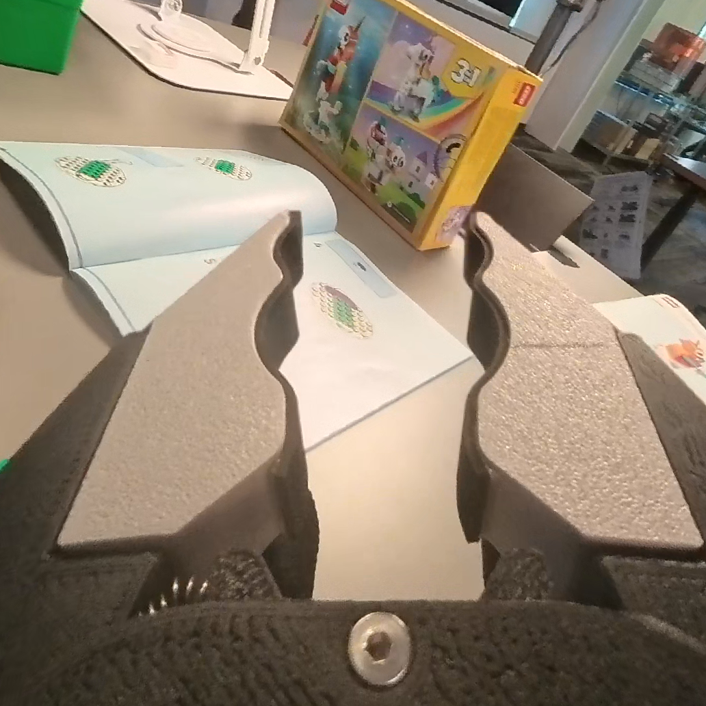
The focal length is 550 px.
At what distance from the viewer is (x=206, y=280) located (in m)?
0.11

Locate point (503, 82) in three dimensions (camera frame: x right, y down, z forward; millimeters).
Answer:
(97, -174, 322)

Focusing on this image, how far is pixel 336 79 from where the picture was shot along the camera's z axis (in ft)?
1.37

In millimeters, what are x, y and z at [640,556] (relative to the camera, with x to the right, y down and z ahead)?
(33, 22, 64)

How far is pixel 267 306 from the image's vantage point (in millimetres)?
101

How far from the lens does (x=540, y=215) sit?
0.52 meters

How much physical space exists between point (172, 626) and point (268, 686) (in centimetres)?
1.1

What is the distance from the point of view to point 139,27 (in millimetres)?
518

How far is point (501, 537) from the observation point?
0.08 meters

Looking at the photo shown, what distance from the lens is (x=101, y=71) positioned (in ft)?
1.37

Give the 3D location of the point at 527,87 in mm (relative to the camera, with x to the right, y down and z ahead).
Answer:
(119, -181, 340)

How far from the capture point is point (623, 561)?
6.4 cm

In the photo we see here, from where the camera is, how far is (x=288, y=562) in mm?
191

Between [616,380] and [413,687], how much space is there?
0.171 feet
